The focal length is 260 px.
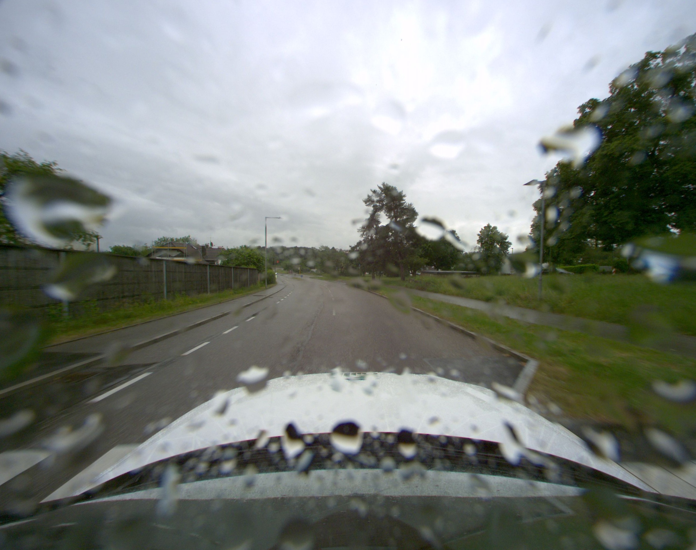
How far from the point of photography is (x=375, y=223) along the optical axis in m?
51.4

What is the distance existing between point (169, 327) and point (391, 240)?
107 ft

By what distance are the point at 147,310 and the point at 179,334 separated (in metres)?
4.38

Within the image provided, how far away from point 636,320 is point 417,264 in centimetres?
2787

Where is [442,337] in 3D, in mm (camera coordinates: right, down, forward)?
(2139, 1508, 6195)

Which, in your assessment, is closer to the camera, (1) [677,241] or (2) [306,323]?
(2) [306,323]

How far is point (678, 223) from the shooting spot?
1630 cm

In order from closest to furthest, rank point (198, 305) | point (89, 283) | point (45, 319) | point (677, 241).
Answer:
1. point (45, 319)
2. point (89, 283)
3. point (198, 305)
4. point (677, 241)

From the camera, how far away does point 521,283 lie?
46.3ft

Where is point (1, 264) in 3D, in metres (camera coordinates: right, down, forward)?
(-8.48, -0.21, 6.28)

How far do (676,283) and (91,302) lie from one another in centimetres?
1933

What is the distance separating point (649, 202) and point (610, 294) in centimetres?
1536

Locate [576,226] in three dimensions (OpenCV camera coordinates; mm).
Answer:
(16433, -3398, 19171)

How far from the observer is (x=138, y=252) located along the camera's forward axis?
41.6 metres

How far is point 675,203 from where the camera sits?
1726 centimetres

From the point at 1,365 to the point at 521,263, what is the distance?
72.4 meters

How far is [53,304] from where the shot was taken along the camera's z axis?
24.5 feet

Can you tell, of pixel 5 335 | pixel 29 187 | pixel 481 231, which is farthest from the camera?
pixel 481 231

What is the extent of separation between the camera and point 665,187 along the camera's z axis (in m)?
16.5

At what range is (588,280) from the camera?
12393 mm

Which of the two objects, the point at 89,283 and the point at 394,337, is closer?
the point at 394,337

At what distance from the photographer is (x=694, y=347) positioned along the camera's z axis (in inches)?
201

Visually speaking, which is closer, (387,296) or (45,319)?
(45,319)
